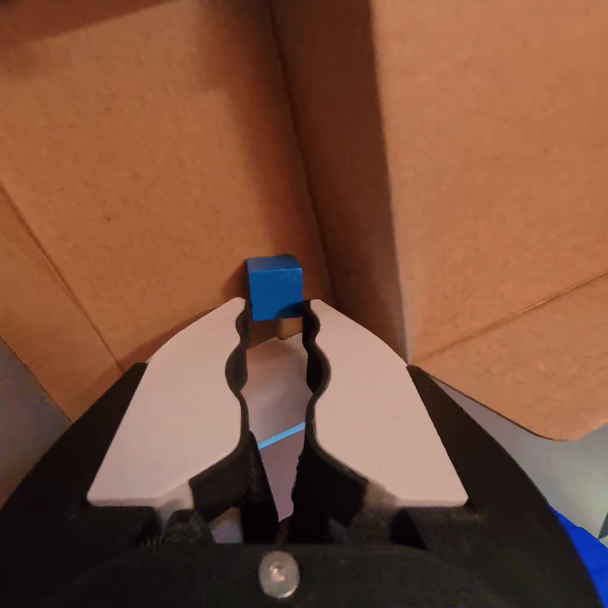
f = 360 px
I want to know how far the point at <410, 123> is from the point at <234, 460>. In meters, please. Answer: roughly 0.093 meters
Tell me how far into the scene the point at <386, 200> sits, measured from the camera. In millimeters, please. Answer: It's roughly 108 millimeters from the lens.
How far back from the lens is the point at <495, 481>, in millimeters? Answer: Estimated at 67 millimeters.
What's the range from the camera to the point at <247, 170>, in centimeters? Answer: Estimated at 13.6 centimeters.
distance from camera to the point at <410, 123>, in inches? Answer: Roughly 3.9 inches.
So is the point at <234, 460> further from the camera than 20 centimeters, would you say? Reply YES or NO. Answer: NO
